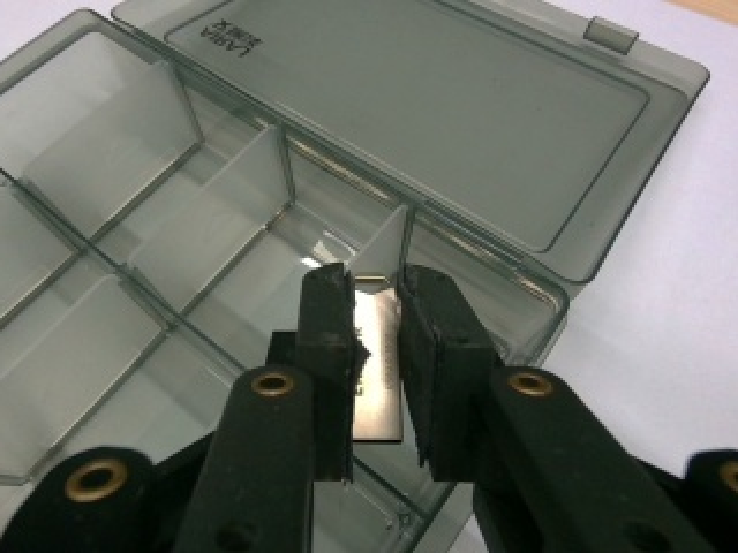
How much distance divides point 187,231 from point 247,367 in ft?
0.15

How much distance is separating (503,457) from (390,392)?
28mm

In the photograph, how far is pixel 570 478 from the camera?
5.3 cm

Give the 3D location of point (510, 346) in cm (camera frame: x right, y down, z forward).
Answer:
(4.5, 2.2, 16.3)

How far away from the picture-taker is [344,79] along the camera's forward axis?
0.21 meters

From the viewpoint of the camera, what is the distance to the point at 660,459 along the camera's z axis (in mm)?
151

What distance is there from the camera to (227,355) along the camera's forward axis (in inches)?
6.26

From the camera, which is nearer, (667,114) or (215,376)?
(215,376)

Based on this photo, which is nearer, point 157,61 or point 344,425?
point 344,425

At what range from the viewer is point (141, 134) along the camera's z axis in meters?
0.17

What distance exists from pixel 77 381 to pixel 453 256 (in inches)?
4.87

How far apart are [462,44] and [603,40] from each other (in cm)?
5.7

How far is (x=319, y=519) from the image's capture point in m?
0.14

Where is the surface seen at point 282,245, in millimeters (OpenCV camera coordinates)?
(-31, -11, 178)

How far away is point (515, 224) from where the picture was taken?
17.9 centimetres

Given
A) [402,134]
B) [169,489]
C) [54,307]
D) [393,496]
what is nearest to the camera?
[169,489]

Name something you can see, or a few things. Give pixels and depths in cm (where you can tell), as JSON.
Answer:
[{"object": "thin pale divider plate", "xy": [374, 381], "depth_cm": 8.9}, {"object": "box wall", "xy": [490, 270]}]

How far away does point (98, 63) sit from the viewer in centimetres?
18.1
